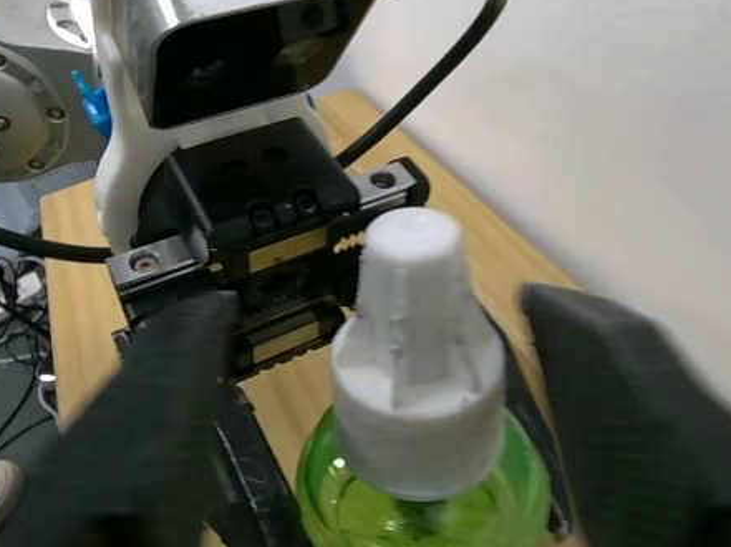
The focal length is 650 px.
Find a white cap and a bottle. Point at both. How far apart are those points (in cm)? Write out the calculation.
White cap: pixel (416, 358), depth ~ 8.8 cm
Bottle: pixel (420, 478), depth ~ 9.6 cm
Gap in the image plane ~ 1.9 cm
Depth gap = 9.6 - 8.8 = 0.8 cm
Distance = sqrt(gap in the image plane**2 + depth gap**2) = sqrt(1.9**2 + 0.8**2) = 2.1 cm
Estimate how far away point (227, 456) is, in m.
0.113
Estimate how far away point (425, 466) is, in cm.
9.4
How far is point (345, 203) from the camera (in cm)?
13.7
